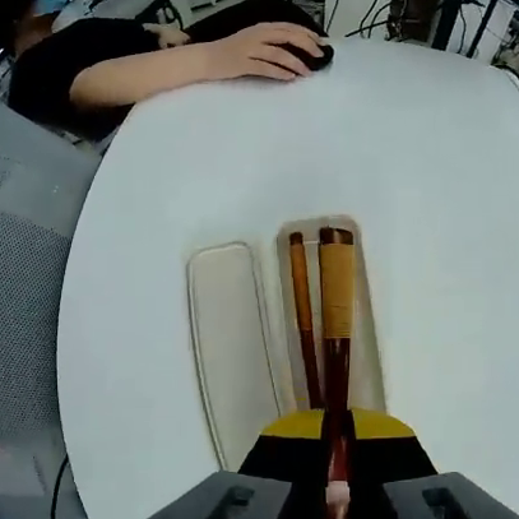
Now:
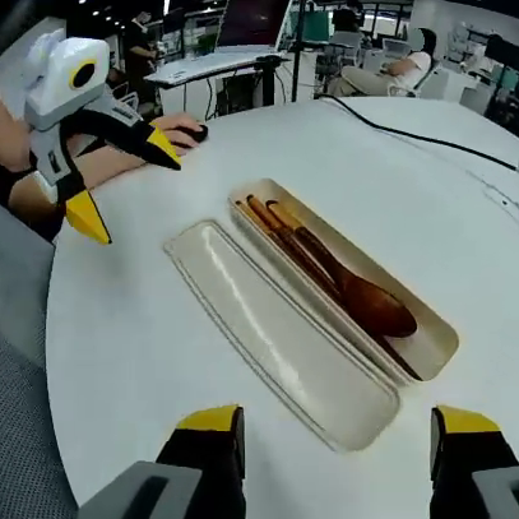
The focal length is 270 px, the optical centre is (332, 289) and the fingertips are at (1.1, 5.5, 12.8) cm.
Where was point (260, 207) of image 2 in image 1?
[300, 269]
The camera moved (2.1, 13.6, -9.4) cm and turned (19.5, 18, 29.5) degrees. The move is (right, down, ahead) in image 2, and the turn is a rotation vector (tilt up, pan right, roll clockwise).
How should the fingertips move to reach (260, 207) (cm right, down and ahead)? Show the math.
Same point in image 1: (300, 269)
Lens distortion: small
Corrected for the turn = (300, 269) rotated by (-19.5, -18, -29.5) degrees = (226, 407)
Shift in y = 407 - 207 = 200 px
Pixels from centre = 407 - 289 = 118 px
Depth = (focal length * move down - pixels from centre * move ahead) / shift = (270 * 13.6 - 118 * (-9.4)) / 200 = (3672 - (-1109.2)) / 200 = 4781.2 / 200 = 23.9 cm
Right of the camera ≈ -6.8 cm
Down from the camera ≈ -7.8 cm
Offset = (right, down, depth) - fingertips = (-6.8, -7.8, 23.9) - (1.1, 5.5, 12.8) = (-7.9, -13.3, 11.1) cm
Between the fingers? no
